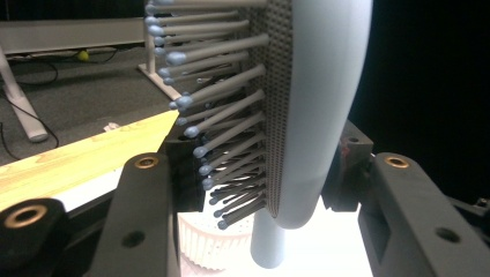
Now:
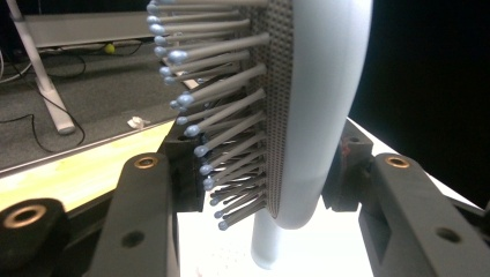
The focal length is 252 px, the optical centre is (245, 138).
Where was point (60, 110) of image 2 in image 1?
[31, 117]
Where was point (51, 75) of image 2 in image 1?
[20, 83]
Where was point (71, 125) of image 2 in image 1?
[43, 132]
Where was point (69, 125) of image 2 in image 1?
[42, 132]
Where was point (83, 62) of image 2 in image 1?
[55, 70]
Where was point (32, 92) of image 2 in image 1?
[1, 100]
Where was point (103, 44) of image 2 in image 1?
[76, 51]
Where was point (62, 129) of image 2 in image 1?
[34, 137]
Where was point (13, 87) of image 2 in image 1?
out of view
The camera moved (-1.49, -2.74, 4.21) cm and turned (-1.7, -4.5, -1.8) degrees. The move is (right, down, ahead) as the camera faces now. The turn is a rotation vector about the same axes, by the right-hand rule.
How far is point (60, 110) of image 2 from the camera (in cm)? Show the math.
Same point in image 1: (31, 117)
Lens distortion: small
Corrected for the turn = (31, 117) rotated by (1.7, 4.5, 1.8) degrees = (63, 105)
Disparity in y = 105 - 110 = -5 px, too small to triangulate
Estimated depth ~ 122.8 cm
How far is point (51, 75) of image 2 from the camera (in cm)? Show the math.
Same point in image 1: (20, 83)
Lens distortion: small
Corrected for the turn = (20, 83) rotated by (1.7, 4.5, 1.8) degrees = (54, 72)
Disparity in x = 54 - 51 = 3 px, too small to triangulate
Estimated depth ~ 144.8 cm
